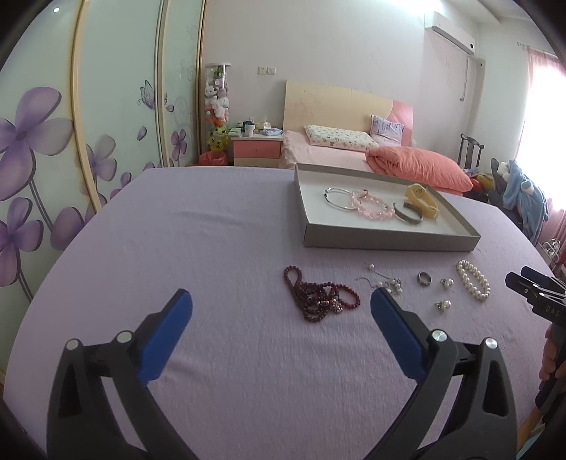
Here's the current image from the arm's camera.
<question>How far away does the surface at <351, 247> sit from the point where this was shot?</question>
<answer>265mm.</answer>
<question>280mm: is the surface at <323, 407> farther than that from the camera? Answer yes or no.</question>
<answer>No.</answer>
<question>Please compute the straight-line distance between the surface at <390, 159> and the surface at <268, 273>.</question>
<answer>1300mm.</answer>
